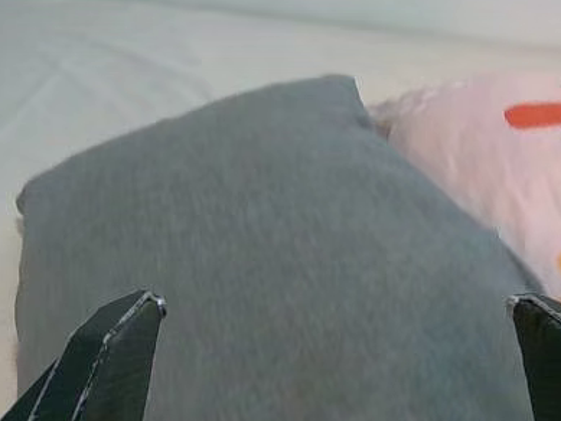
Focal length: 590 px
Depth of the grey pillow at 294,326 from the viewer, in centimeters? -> 22.4
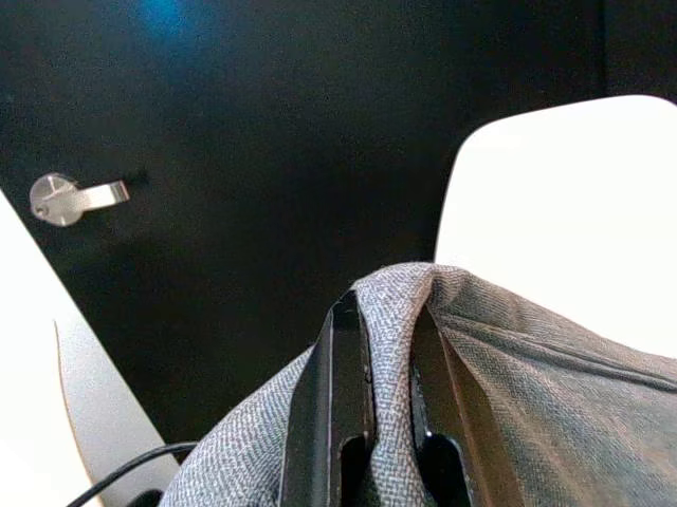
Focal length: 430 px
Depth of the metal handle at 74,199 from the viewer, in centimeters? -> 55.0
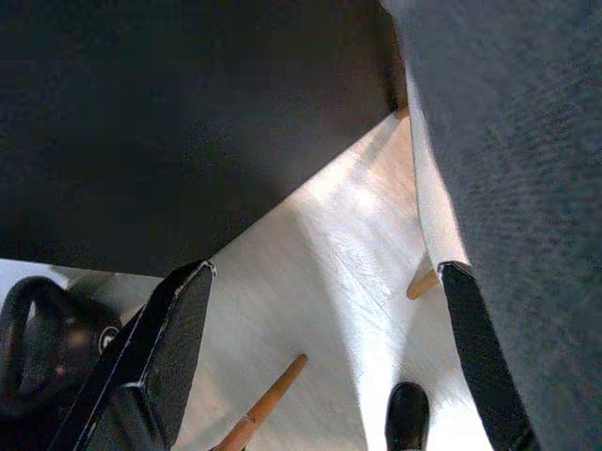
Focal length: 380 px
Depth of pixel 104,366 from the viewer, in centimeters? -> 7.1
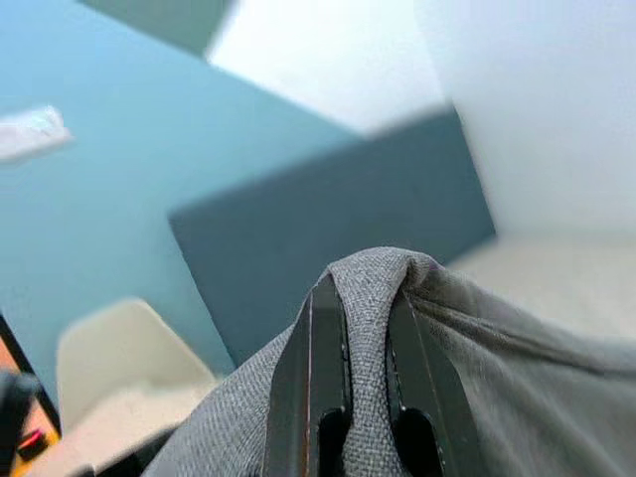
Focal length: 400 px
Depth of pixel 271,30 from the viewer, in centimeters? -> 101.9
